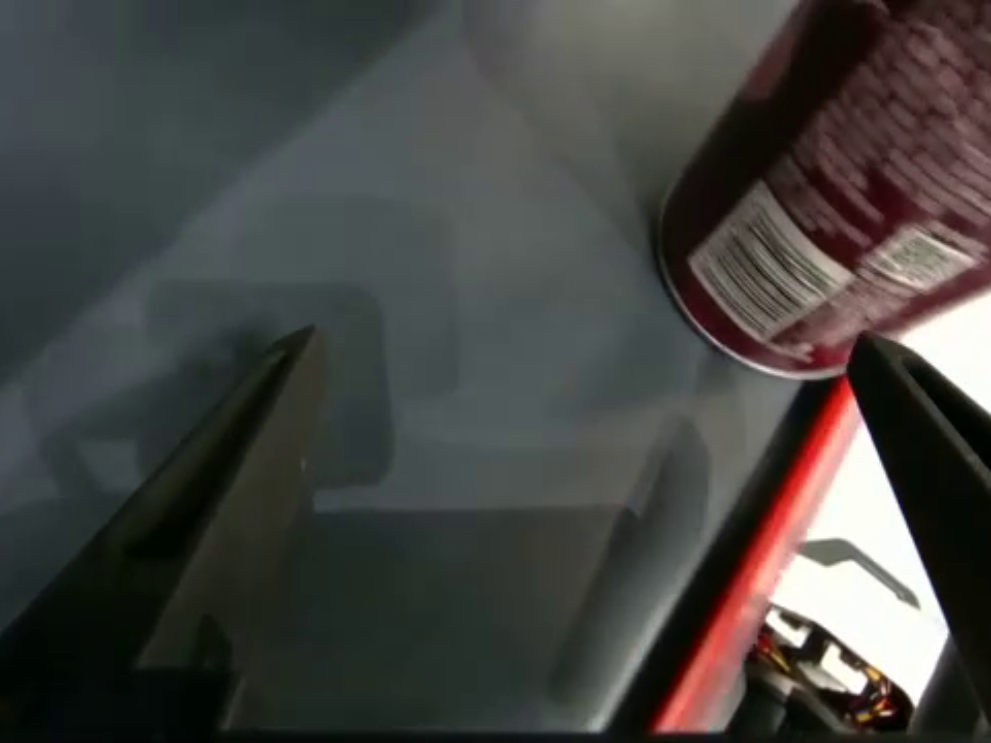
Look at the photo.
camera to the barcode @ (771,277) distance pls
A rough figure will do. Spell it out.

One hundred thirty-four millimetres.

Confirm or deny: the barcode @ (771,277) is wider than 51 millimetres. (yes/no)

No.

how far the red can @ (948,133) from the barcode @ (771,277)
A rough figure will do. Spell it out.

Forty-five millimetres.

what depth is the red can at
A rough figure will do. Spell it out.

Ninety-three millimetres.

